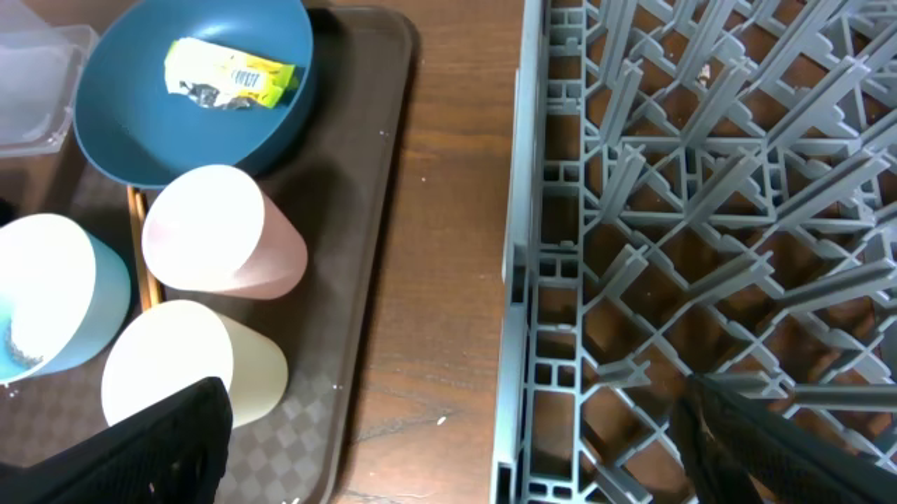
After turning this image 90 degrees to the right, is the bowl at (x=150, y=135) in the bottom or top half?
top

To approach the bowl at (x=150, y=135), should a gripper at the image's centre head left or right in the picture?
left

